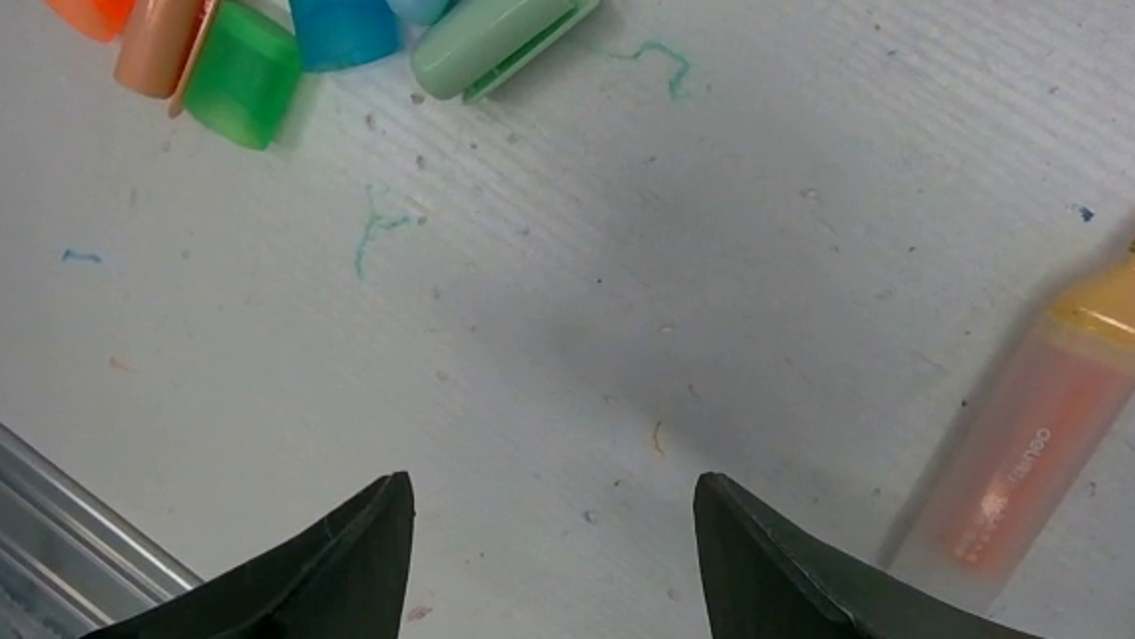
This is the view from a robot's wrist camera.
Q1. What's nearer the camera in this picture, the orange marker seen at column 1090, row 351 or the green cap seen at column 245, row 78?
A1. orange marker

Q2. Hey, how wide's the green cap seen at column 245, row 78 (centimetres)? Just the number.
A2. 2.5

